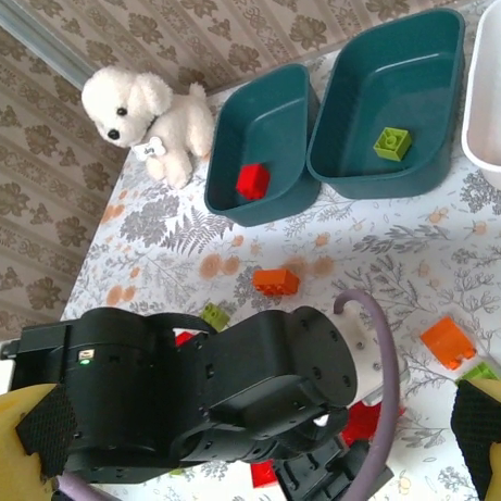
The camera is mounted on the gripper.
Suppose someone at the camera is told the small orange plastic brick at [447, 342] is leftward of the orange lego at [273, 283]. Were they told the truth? no
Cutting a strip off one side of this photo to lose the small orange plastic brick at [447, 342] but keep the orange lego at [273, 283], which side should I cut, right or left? right
